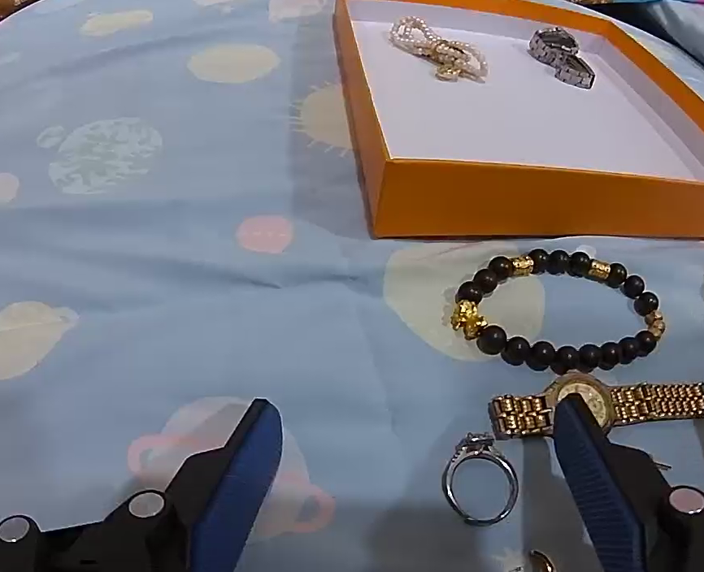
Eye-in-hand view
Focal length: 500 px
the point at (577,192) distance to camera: 16 centimetres.
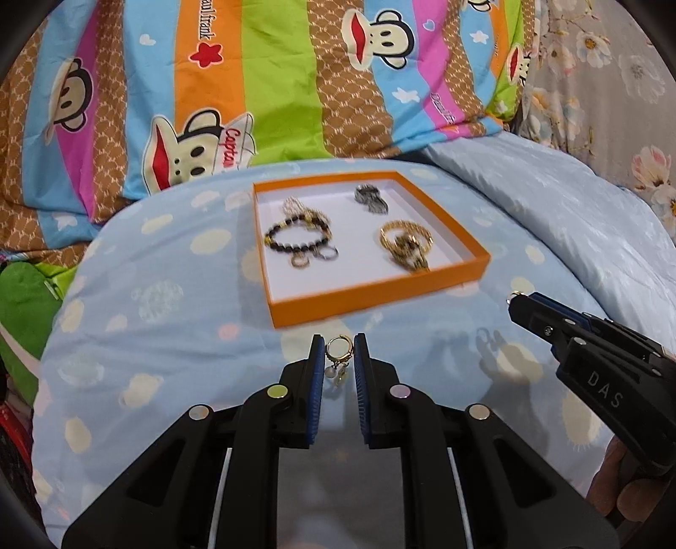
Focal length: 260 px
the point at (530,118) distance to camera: 73 centimetres.
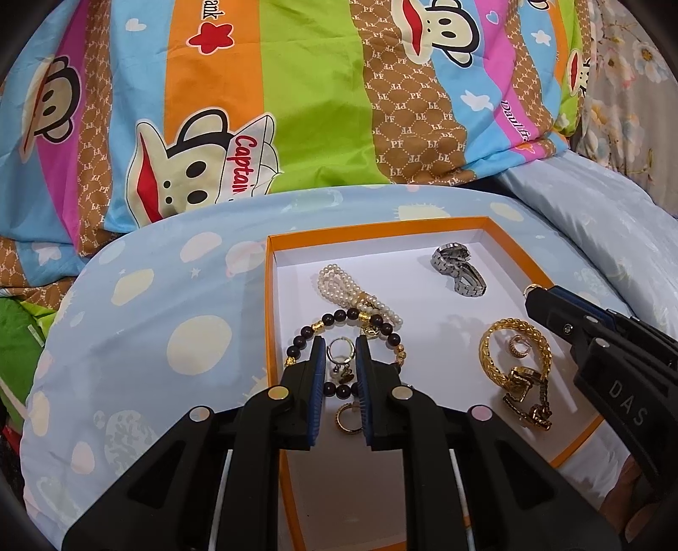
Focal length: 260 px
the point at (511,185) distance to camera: 32 centimetres.
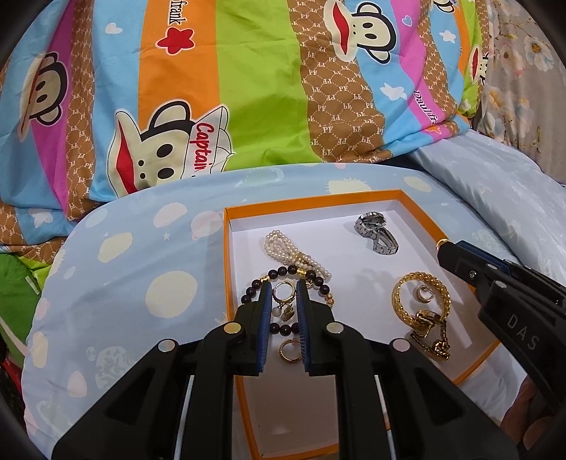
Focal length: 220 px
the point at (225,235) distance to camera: 17 centimetres.
